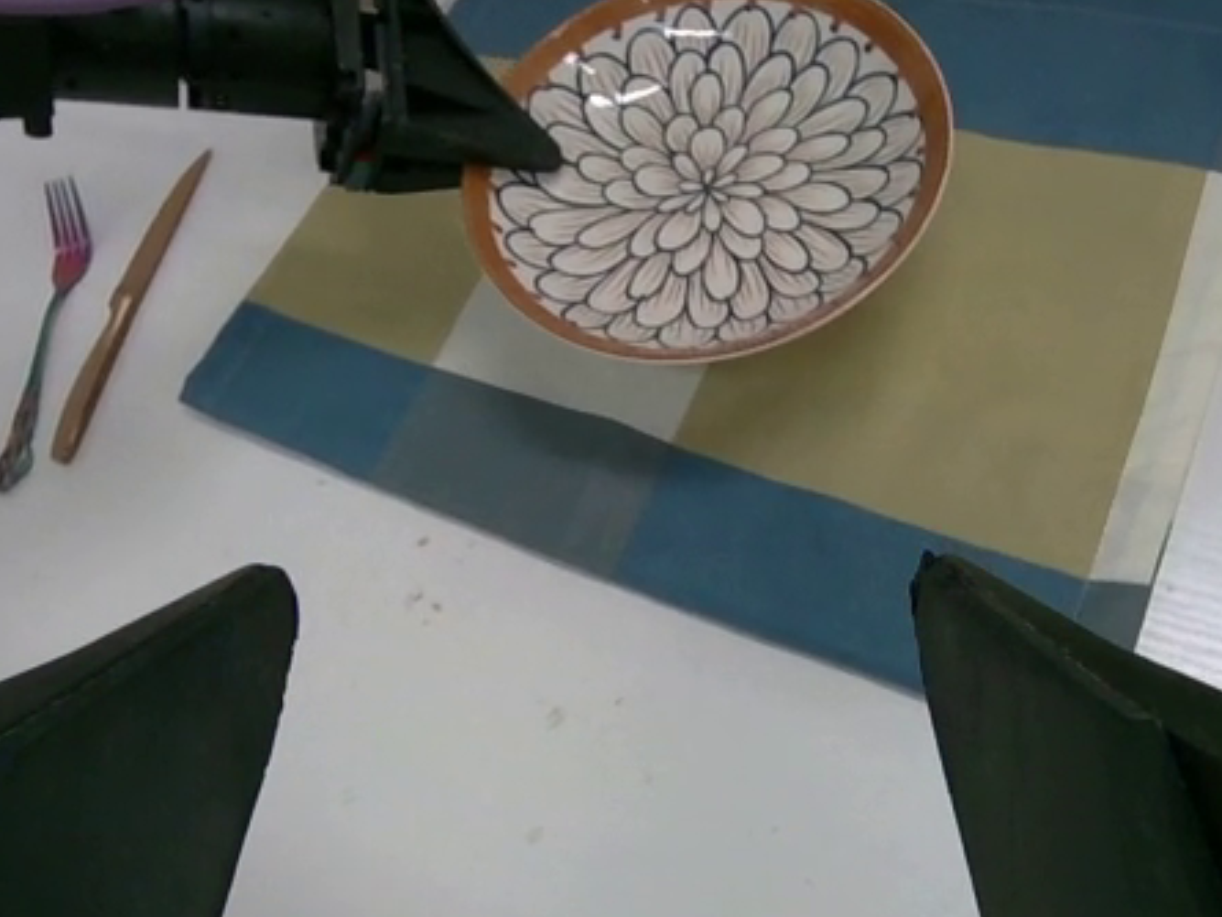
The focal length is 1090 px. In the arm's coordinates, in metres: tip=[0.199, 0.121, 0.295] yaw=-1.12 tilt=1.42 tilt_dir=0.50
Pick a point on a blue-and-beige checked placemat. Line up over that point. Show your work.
Blue-and-beige checked placemat: pixel (1003, 410)
Spot straight below the gripper: (852, 888)
Error right in the picture ≈ 0.081 m
Error up in the picture ≈ 0.176 m
Picture right, in the arm's axes = (cos(yaw), sin(yaw)) = (cos(-1.12), sin(-1.12)) = (0.436, -0.900)
Picture up, in the arm's axes = (-sin(yaw), cos(yaw)) = (0.900, 0.436)
Move = error right × picture right + error up × picture up = 0.081 × (0.436, -0.900) + 0.176 × (0.900, 0.436) = (0.194, 0.004) m
Target = tip + move = (0.199, 0.121) + (0.194, 0.004) = (0.393, 0.125) m
Distance to move = √(0.194² + 0.004²) = 0.194 m
Already lined up (within 0.02 m)? 0.194 ≥ 0.02, so no
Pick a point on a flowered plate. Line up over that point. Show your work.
Flowered plate: pixel (748, 119)
Spot straight below the gripper: (852, 888)
Error right in the picture ≈ -0.003 m
Error up in the picture ≈ 0.303 m
Picture right, in the arm's axes = (cos(yaw), sin(yaw)) = (cos(-1.12), sin(-1.12)) = (0.436, -0.900)
Picture up, in the arm's axes = (-sin(yaw), cos(yaw)) = (0.900, 0.436)
Move = error right × picture right + error up × picture up = -0.003 × (0.436, -0.900) + 0.303 × (0.900, 0.436) = (0.271, 0.135) m
Target = tip + move = (0.199, 0.121) + (0.271, 0.135) = (0.470, 0.256) m
Distance to move = √(0.271² + 0.135²) = 0.303 m
Already lined up (within 0.02 m)? 0.303 ≥ 0.02, so no
